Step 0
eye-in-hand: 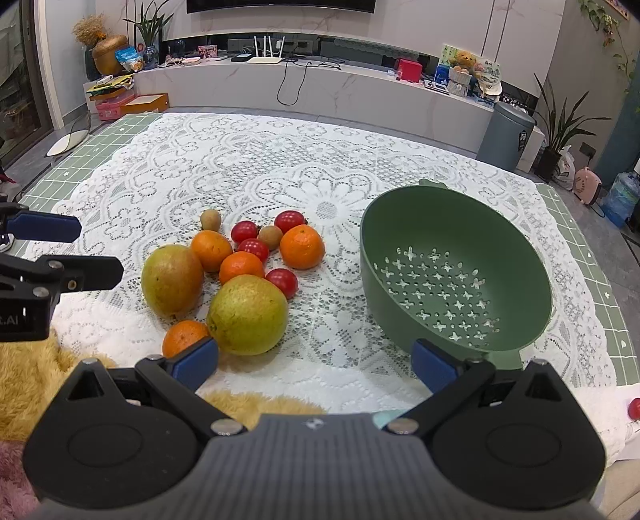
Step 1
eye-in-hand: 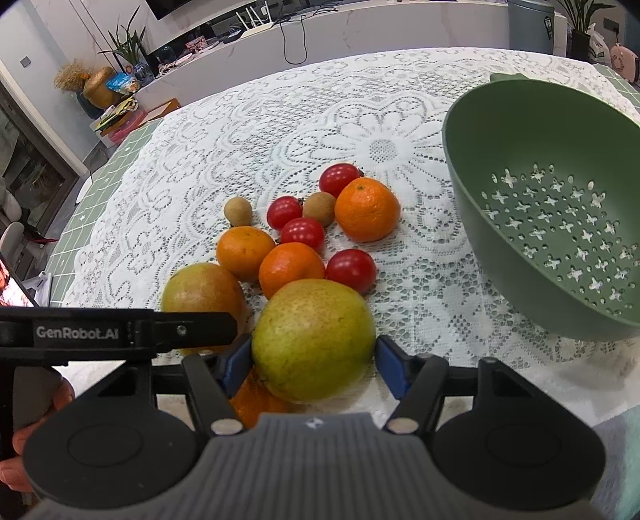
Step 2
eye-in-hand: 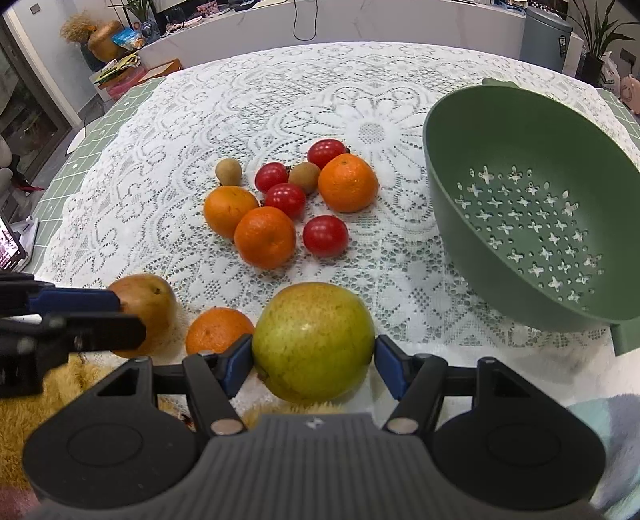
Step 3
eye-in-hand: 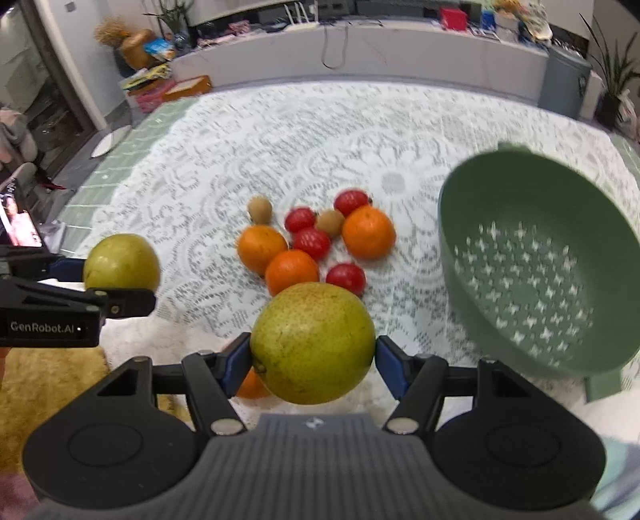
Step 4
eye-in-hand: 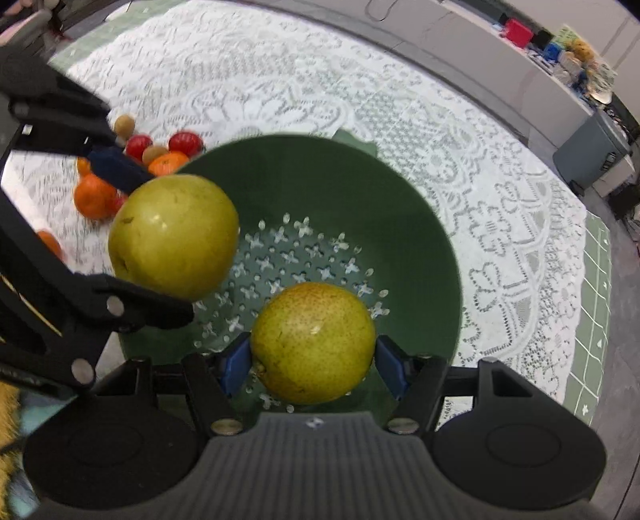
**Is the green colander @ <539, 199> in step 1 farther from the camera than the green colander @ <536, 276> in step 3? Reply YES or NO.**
NO

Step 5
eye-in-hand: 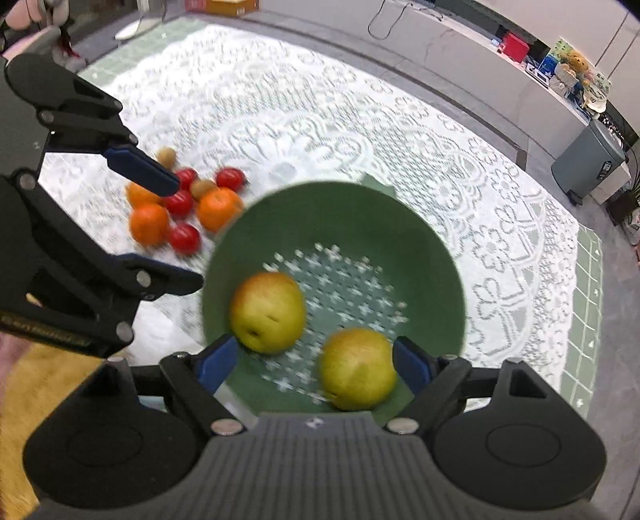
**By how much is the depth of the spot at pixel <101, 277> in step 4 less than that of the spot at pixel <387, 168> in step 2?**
17.5 centimetres

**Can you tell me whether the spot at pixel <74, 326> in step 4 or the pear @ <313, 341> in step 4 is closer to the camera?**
the spot at pixel <74, 326> in step 4

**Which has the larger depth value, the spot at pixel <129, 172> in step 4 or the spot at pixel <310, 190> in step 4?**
the spot at pixel <310, 190> in step 4

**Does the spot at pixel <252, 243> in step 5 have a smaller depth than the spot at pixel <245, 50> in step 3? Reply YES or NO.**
YES

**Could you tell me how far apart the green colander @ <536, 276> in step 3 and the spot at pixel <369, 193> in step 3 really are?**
roughly 19.4 centimetres

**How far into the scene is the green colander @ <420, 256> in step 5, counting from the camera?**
roughly 24.7 centimetres

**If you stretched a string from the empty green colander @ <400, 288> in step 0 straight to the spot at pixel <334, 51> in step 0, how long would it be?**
roughly 189.5 centimetres

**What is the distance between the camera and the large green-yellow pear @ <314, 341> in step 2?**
roughly 11.7 centimetres

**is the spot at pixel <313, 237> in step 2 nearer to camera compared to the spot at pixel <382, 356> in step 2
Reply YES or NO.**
NO

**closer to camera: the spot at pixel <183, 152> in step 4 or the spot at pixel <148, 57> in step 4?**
the spot at pixel <183, 152> in step 4

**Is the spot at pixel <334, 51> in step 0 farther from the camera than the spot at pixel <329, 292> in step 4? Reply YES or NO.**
YES

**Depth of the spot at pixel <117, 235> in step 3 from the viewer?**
roughly 17.0 centimetres

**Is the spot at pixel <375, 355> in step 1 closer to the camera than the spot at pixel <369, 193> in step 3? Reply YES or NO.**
YES

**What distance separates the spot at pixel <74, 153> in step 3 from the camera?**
roughly 182.1 centimetres

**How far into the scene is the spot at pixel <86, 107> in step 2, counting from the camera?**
roughly 175.4 centimetres

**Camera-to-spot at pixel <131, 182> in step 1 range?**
roughly 42.0 centimetres

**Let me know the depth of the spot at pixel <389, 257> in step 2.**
roughly 21.2 centimetres

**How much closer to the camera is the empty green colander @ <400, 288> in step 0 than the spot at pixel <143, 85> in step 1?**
126.3 centimetres

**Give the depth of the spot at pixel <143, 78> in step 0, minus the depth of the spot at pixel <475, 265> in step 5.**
121.7 centimetres

